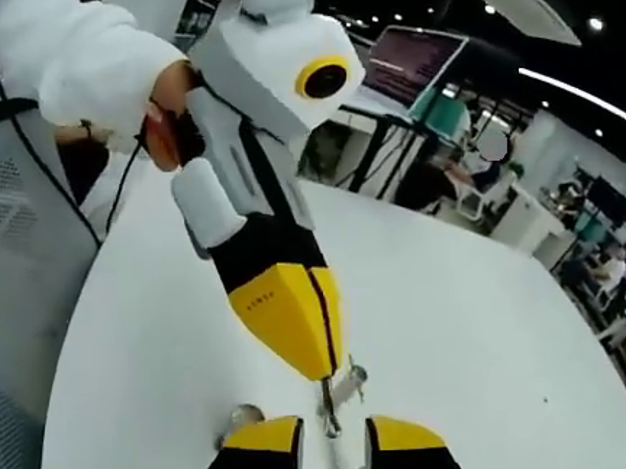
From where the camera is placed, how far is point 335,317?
13.1cm

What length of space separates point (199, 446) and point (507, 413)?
1.150 feet

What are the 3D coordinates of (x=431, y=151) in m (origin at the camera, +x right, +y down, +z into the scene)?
(0.981, -0.732, 2.412)

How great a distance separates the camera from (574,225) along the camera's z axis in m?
2.862

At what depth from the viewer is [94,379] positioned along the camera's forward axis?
0.170 meters

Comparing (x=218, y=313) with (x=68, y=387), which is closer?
(x=68, y=387)

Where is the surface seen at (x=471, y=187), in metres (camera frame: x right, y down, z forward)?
(1.264, -0.419, 2.235)

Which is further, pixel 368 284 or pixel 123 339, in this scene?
pixel 368 284

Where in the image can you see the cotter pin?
(339,395)

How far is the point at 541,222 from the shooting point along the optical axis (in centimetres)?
266.8

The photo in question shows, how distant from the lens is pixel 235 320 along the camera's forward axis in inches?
10.63

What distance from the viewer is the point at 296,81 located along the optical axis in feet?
0.432

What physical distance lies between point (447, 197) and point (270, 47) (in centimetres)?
245.7

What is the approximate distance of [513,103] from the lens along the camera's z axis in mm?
4541

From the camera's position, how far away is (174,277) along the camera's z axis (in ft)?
0.935

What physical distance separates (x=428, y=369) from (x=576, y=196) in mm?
4578

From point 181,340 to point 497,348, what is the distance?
424mm

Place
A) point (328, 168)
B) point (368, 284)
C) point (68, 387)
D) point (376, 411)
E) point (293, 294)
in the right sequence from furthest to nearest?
1. point (328, 168)
2. point (368, 284)
3. point (376, 411)
4. point (68, 387)
5. point (293, 294)
